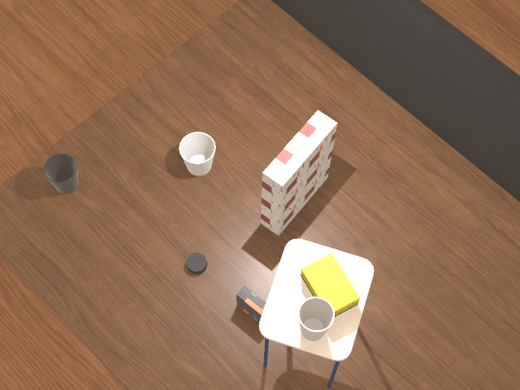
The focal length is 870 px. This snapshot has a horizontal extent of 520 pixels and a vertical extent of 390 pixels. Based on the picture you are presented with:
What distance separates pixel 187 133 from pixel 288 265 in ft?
1.957

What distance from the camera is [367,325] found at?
200.1 centimetres

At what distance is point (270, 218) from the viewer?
204.0 cm

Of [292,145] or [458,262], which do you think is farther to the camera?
[458,262]

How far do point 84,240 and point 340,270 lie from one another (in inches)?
26.99

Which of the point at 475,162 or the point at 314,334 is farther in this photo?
the point at 475,162

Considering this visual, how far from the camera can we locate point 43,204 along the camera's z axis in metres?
2.125

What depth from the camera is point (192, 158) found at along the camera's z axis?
7.157 ft

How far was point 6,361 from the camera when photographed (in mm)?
2908

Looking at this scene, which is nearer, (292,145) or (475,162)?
(292,145)

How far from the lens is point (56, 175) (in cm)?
214.0

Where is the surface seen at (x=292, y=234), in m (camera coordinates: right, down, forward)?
(0.079, 0.095, 2.099)

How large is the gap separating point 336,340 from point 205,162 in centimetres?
60.0

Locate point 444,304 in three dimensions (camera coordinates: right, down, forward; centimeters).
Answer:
(42.6, 25.3, 202.6)

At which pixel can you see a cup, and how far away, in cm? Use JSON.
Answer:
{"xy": [197, 153], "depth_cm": 218.2}

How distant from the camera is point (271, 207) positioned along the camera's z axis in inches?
78.24

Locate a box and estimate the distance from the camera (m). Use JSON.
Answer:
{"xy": [250, 303], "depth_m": 1.947}

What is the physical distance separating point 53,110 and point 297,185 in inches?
65.34

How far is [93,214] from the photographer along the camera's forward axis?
2116 mm
